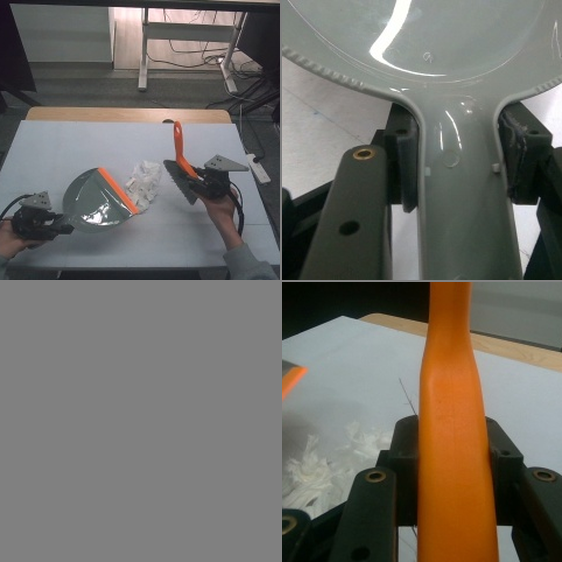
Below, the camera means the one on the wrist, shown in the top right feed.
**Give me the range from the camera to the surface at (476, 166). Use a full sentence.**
The depth at the surface at (476, 166) is 0.090 m.

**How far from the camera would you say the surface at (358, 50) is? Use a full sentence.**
The surface at (358, 50) lies at roughly 0.109 m from the camera.

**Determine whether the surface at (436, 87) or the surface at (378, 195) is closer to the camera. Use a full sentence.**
Checking the surface at (436, 87) against the surface at (378, 195), the one with less depth is the surface at (378, 195).

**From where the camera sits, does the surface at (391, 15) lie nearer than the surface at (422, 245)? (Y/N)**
N.

